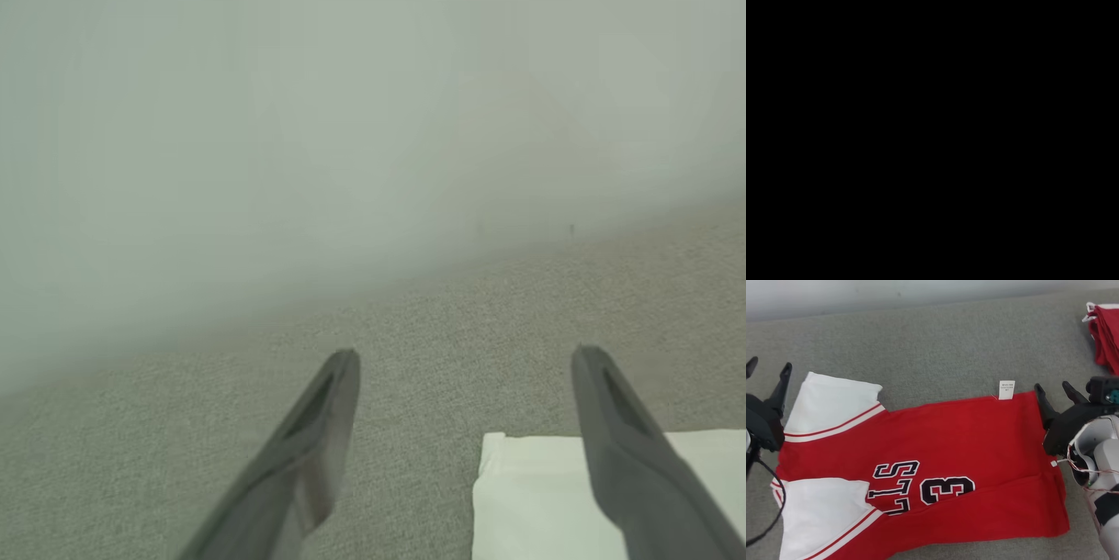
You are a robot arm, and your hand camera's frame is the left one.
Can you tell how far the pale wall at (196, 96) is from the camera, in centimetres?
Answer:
About 37.8 centimetres.
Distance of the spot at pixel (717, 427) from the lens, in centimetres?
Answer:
About 20.4 centimetres.
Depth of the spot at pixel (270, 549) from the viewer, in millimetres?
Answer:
About 70 millimetres.
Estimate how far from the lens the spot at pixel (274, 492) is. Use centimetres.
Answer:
About 7.7 centimetres.
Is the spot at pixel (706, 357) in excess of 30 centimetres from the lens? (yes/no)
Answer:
No.
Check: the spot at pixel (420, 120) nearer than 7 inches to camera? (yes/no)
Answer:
No.
